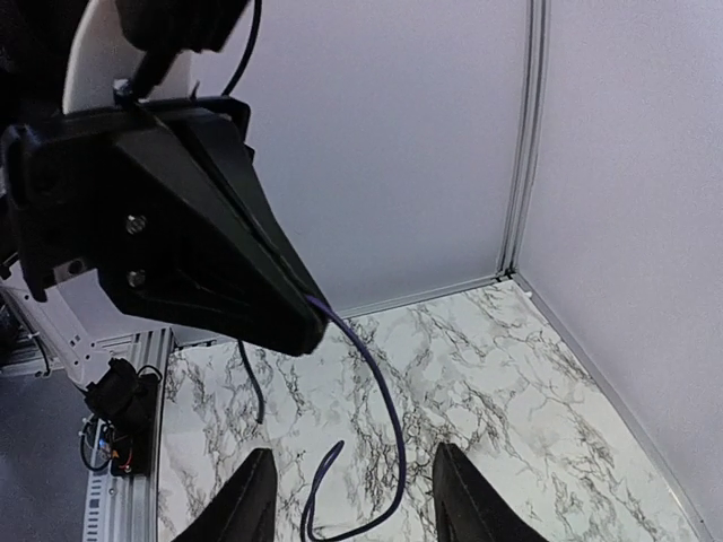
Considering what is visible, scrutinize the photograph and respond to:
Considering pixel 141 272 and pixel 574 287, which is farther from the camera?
pixel 574 287

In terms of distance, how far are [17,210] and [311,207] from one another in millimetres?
567

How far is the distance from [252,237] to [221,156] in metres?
0.031

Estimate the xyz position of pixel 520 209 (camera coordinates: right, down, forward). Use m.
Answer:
(0.343, -0.119, 0.741)

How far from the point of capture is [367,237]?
70.8 centimetres

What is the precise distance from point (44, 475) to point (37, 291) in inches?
24.56

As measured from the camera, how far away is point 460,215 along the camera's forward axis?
0.736m

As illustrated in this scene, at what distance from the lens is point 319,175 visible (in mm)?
616

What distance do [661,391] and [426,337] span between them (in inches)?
16.11

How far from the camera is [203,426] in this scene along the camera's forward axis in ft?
1.777

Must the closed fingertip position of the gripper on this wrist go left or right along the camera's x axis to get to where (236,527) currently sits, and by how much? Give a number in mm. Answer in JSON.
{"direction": "left", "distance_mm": 23}

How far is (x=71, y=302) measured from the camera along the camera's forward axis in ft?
2.086

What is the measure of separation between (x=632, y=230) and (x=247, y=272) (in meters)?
0.576

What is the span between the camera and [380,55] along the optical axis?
527 millimetres

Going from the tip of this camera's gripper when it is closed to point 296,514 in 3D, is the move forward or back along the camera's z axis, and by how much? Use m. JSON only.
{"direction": "forward", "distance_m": 0.336}

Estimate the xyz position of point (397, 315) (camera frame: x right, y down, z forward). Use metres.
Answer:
(0.083, 0.088, 0.714)

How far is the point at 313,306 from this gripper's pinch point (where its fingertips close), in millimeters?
44

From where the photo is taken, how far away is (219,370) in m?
0.631

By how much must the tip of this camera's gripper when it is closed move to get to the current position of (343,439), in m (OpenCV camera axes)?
(-0.013, 0.193, 0.426)

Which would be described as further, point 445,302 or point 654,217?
point 445,302

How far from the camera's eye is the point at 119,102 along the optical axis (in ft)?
0.341

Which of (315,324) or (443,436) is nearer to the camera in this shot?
(315,324)

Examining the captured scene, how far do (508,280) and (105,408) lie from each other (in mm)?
762

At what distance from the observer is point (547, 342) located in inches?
24.73

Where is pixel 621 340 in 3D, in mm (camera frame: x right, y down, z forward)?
(432, 116, 514)

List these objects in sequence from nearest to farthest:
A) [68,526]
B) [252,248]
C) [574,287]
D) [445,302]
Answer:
[252,248] < [68,526] < [574,287] < [445,302]

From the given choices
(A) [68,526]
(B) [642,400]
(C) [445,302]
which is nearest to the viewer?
(A) [68,526]
